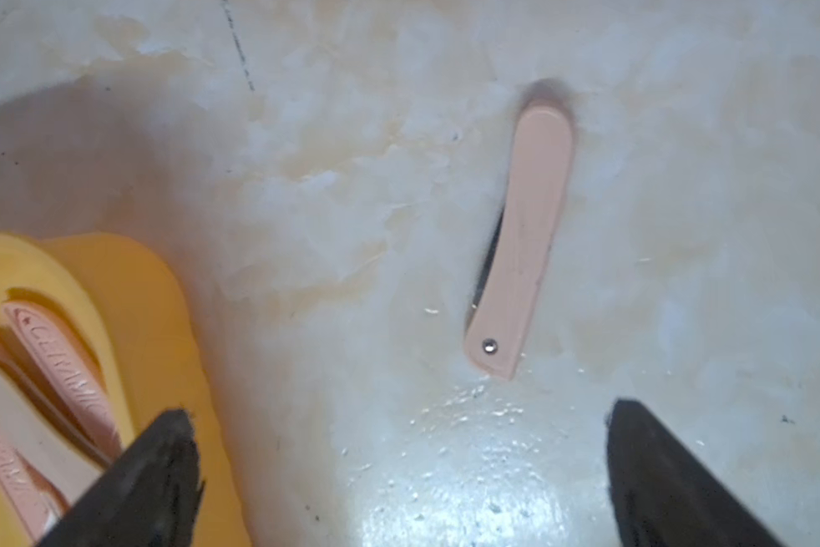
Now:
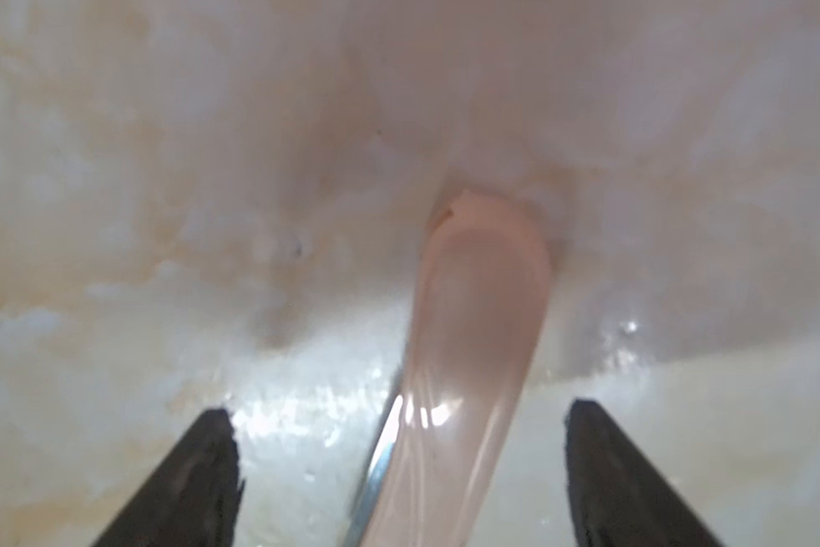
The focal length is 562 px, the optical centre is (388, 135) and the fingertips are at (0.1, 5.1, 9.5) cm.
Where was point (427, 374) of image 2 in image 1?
[517, 187]
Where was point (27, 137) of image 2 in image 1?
[336, 86]
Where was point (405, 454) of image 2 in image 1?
[505, 231]
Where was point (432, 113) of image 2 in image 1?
[519, 70]
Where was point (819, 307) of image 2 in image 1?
[709, 160]
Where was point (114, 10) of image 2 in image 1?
[382, 29]
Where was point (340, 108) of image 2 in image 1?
[477, 69]
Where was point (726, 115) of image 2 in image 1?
[651, 65]
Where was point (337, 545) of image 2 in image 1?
[469, 301]
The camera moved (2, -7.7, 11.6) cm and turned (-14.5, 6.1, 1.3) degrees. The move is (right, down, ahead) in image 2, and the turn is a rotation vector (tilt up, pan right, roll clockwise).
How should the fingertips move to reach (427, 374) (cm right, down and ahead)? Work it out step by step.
Match in image 1: (517, 187)
Lens distortion: small
With the camera's turn undone = (517, 187) rotated by (14.5, -6.1, -1.3) degrees = (455, 42)
Disparity in y = 42 - 374 = -332 px
Pixels from centre = 42 - 135 = -93 px
Depth = (focal length · move down - pixels from centre · move ahead) / disparity = (562 · (-7.7) - (-93) · 11.6) / (-332) = (-4327.4 - (-1078.8)) / (-332) = -3248.6 / (-332) = 9.8 cm
Right of the camera ≈ 0.7 cm
Down from the camera ≈ 3.9 cm
From the fingertips = (right, down, depth) - fingertips = (0.7, 3.9, 9.8) - (0.1, 5.1, 9.5) = (0.6, -1.2, 0.3) cm
Is that point where the fingertips would close? maybe
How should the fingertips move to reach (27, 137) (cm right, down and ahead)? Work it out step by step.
Match in image 1: (336, 86)
Lens distortion: small
With the camera's turn undone = (336, 86) rotated by (14.5, -6.1, -1.3) degrees = (267, -64)
Disparity in x = 267 - 27 = 240 px
Pixels from centre = 267 - 388 = -121 px
Depth = (focal length · move right - pixels from centre · move ahead) / disparity = (562 · 2 - (-121) · 11.6) / 240 = (1124 - (-1403.6)) / 240 = 2527.6 / 240 = 10.5 cm
Right of the camera = (x - centre x) · depth / focal length = (27 - 388) · 10.5 / 562 = -6.7 cm
Down from the camera = (y - centre y) · depth / focal length = (137 - 135) · 10.5 / 562 = 0.0 cm
From the fingertips = (right, down, depth) - fingertips = (-6.7, 0.0, 10.5) - (0.1, 5.1, 9.5) = (-6.8, -5.1, 1.0) cm
Is that point where the fingertips would close? no
